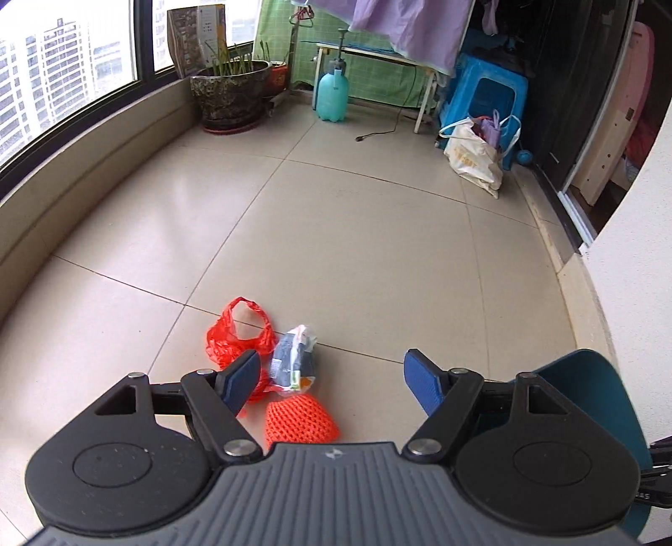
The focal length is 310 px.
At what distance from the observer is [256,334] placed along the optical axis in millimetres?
522

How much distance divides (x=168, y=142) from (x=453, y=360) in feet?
3.657

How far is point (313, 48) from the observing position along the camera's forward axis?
1103 mm

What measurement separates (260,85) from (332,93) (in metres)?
0.278

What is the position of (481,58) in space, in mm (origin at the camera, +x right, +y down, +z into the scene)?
(593, -896, 933)

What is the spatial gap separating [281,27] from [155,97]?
0.711 meters

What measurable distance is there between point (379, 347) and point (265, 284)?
0.244m

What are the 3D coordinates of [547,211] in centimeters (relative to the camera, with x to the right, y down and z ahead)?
(74.8, -23.9, 90.3)

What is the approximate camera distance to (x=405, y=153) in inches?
41.43

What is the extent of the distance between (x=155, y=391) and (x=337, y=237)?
25.16 inches

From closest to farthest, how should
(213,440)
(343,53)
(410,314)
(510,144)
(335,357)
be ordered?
(213,440) → (335,357) → (410,314) → (510,144) → (343,53)

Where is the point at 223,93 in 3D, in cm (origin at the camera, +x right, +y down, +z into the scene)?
(-38.0, -63.2, 88.1)

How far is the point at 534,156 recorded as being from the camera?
3.532 ft

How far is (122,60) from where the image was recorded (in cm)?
63.3

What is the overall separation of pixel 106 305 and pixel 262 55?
1306 mm

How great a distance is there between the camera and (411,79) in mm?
1158

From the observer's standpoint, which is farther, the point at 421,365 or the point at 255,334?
the point at 255,334

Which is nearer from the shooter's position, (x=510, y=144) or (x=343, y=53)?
(x=510, y=144)

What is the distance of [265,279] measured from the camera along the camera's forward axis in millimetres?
602

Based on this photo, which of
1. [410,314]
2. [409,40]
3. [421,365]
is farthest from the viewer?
[409,40]

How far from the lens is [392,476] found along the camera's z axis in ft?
0.168

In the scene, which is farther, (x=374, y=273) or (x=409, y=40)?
(x=409, y=40)

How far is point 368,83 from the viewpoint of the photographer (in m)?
1.256
